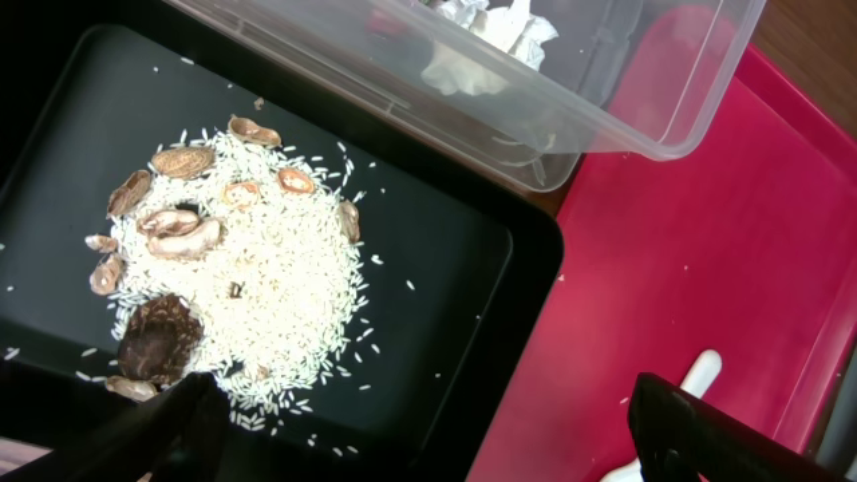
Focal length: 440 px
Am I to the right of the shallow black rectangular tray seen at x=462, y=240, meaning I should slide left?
No
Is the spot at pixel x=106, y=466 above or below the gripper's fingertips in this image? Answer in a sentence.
In the image, the spot at pixel x=106, y=466 is below the gripper's fingertips.
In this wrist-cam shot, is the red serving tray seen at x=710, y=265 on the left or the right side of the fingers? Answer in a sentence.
Relative to the end effector, the red serving tray seen at x=710, y=265 falls on the right.
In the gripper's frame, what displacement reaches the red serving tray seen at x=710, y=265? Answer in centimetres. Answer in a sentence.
In the gripper's frame, the offset from the fingertips to the red serving tray seen at x=710, y=265 is 20.9cm right, 8.5cm down and 21.0cm forward.
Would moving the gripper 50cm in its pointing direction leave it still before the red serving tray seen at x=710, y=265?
No
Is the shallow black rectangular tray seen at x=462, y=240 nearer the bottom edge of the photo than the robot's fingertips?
No.
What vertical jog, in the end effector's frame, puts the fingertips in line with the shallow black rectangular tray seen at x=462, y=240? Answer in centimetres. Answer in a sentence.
The up/down move of the end effector in its own frame that lines it up with the shallow black rectangular tray seen at x=462, y=240 is 4.2cm down.
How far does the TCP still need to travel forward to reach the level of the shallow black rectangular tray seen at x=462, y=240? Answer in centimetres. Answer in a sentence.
The fingertips would draw level with the shallow black rectangular tray seen at x=462, y=240 after a forward move of 16.5cm.
